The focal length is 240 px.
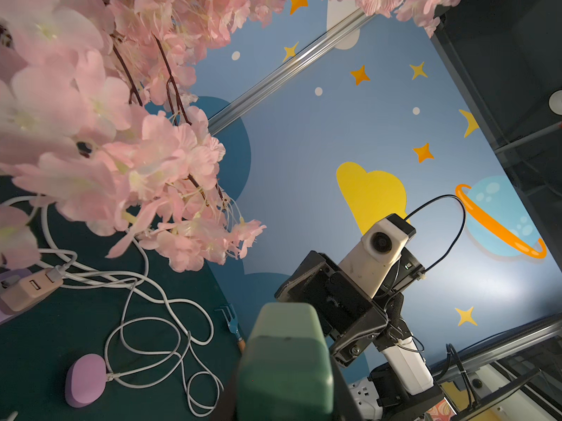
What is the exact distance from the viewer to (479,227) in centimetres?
69.1

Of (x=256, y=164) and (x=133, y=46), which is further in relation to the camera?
(x=256, y=164)

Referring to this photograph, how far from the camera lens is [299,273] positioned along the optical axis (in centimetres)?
24.9

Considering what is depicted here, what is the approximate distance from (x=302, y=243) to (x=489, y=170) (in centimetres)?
58.8

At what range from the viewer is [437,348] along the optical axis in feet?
2.289

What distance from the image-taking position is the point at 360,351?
25.2cm

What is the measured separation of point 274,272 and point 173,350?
1.246 ft

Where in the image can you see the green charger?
(284, 363)

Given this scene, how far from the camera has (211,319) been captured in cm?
63.7

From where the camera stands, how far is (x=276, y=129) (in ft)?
2.641

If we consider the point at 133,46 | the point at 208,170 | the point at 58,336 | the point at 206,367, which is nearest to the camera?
the point at 208,170

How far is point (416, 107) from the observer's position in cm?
74.0

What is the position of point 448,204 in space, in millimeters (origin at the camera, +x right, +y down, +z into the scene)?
(507, -14, 709)

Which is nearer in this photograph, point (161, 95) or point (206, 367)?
point (161, 95)

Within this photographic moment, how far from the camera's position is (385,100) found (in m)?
0.755

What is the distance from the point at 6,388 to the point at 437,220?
92.5cm

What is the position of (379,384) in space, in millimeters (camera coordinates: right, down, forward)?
(200, 329, 449)

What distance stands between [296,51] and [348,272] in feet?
2.414
